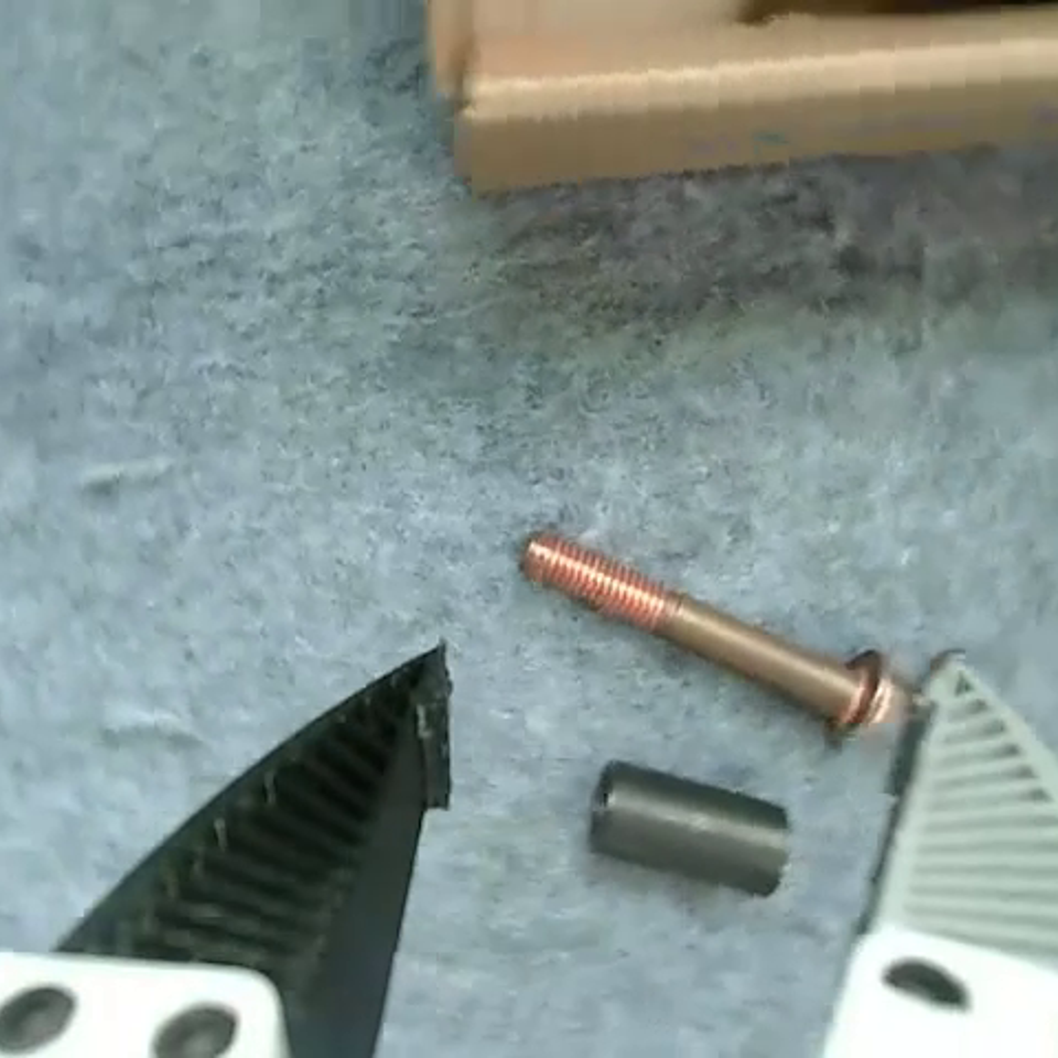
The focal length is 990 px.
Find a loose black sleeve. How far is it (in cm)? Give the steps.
Pixel: (688, 827)
Edges: (591, 803), (787, 855)
Span in pixels = √((787 - 591)² + (855 - 803)²) = 203 px
Actual span ≈ 3.6 cm
Depth = focal length × actual span / span in pixels = 990 × 3.6 / 203 = 17.6 cm
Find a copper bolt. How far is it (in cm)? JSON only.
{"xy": [706, 631], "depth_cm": 18.1}
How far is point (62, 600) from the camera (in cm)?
19.2
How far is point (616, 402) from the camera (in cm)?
18.2
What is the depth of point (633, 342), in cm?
18.0
